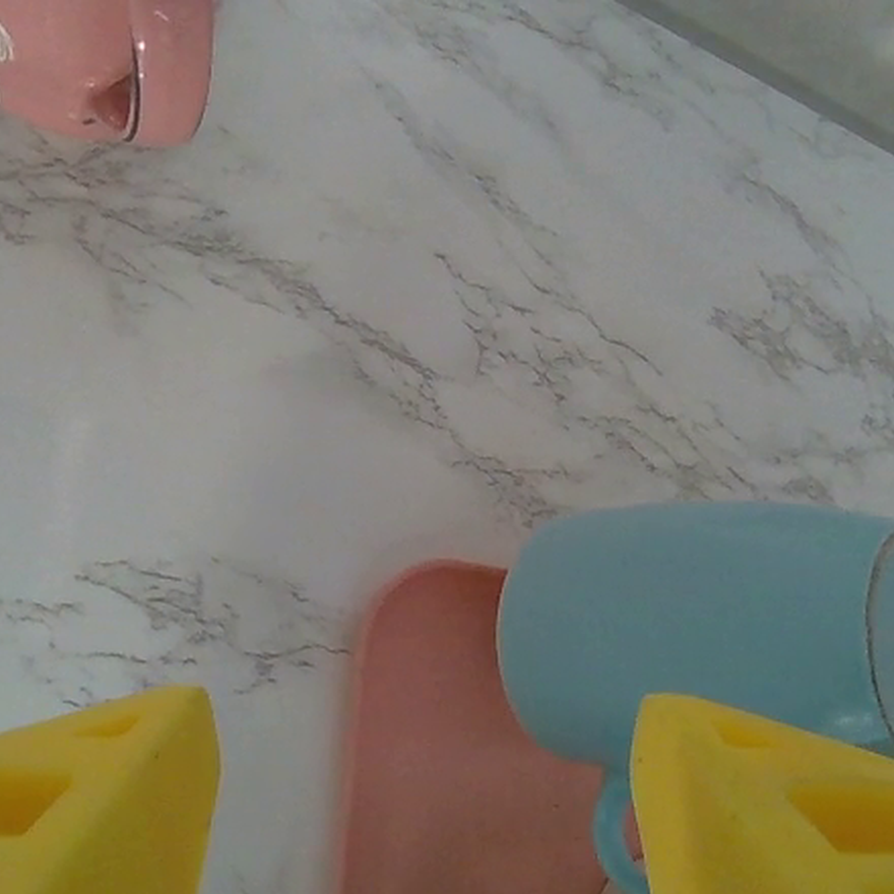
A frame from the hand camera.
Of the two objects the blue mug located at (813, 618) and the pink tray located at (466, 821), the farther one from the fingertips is the pink tray.
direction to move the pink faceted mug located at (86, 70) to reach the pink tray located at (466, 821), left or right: right
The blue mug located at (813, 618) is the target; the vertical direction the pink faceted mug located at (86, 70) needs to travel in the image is down.
